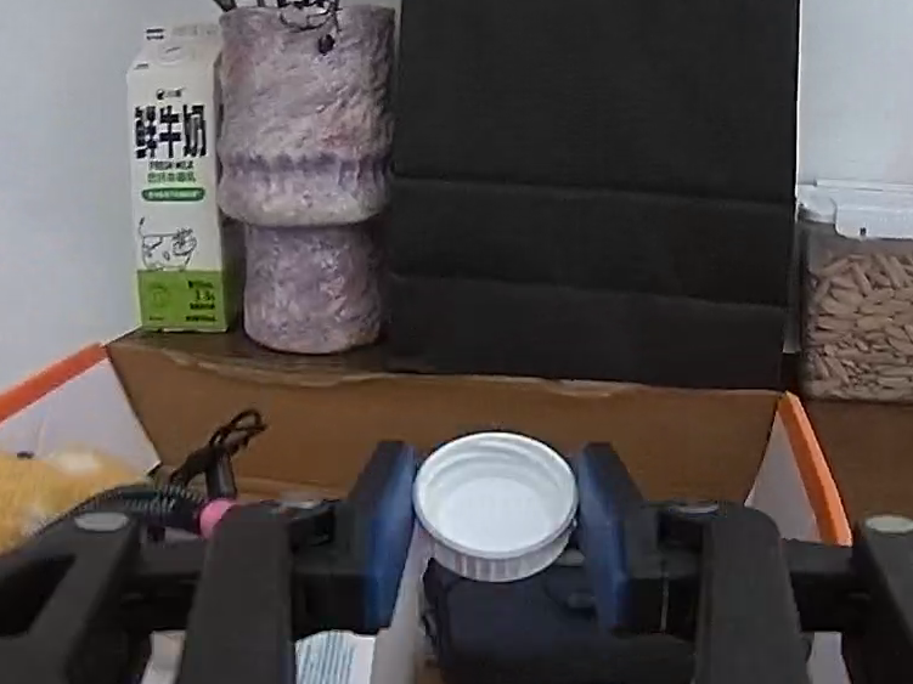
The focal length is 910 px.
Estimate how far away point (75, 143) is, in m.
0.792
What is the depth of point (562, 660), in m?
0.219
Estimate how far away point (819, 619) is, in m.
0.089
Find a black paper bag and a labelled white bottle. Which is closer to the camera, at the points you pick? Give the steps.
Black paper bag: pixel (598, 126), depth ≈ 55.1 cm
Labelled white bottle: pixel (337, 667), depth ≈ 20.7 cm
Comparison: 20.7 < 55.1
Closer to the camera: labelled white bottle
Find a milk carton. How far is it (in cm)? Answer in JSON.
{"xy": [175, 199], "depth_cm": 65.8}
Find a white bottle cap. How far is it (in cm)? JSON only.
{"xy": [495, 506], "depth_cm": 12.9}
